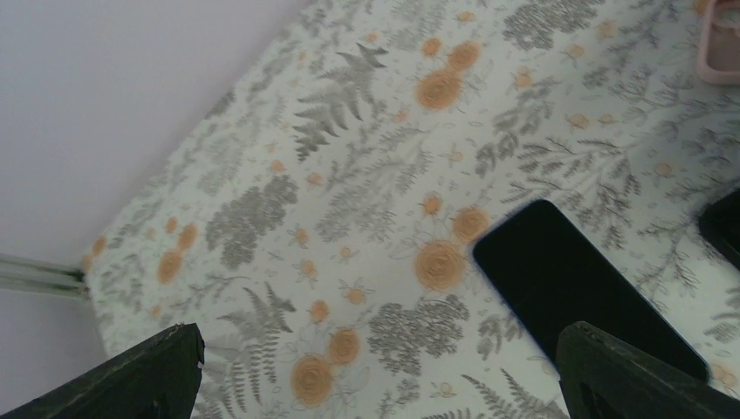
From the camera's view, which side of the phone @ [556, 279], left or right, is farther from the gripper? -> right
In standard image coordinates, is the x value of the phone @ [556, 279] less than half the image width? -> no
